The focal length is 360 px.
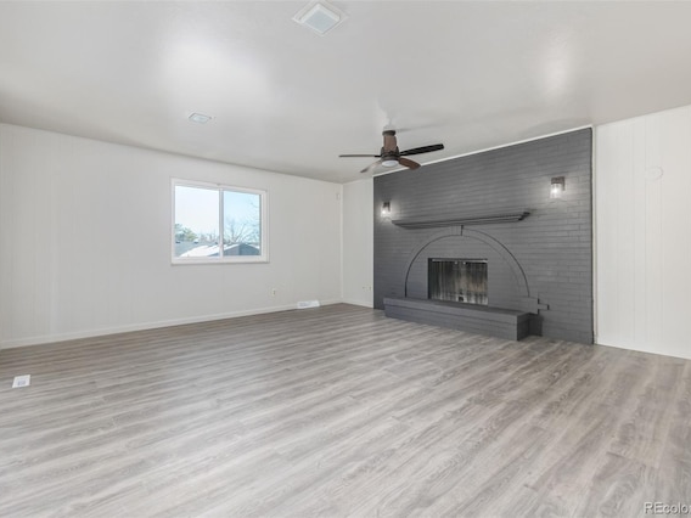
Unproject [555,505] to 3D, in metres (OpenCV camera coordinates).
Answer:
(0.93, 1.10, 1.63)

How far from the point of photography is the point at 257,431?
2241mm

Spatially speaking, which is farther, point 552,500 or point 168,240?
point 168,240

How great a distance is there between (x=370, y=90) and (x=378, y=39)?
791mm

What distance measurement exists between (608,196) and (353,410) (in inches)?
158

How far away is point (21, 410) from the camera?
2468 mm

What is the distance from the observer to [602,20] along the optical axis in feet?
7.87

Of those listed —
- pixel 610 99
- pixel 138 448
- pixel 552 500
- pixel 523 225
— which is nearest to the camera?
pixel 552 500

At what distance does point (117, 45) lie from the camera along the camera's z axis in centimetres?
255

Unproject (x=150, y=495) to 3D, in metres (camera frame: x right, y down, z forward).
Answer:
(-0.91, 1.10, 1.63)

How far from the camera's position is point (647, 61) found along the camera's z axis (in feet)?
9.58

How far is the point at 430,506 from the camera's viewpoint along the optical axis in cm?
160

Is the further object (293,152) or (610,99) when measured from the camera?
(293,152)

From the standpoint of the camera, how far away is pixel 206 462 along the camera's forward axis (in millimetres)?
1896

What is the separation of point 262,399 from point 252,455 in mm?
766

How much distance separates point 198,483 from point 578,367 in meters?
3.45

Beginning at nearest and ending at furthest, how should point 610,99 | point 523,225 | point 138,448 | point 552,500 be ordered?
1. point 552,500
2. point 138,448
3. point 610,99
4. point 523,225

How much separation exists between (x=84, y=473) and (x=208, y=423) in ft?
2.29

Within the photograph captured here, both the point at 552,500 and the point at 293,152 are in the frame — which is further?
the point at 293,152

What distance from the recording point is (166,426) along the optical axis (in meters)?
2.29

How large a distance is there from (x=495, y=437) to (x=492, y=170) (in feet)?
13.3

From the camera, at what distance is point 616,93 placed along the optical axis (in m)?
3.50

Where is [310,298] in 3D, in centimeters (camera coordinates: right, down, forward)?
(-71, 80, 722)
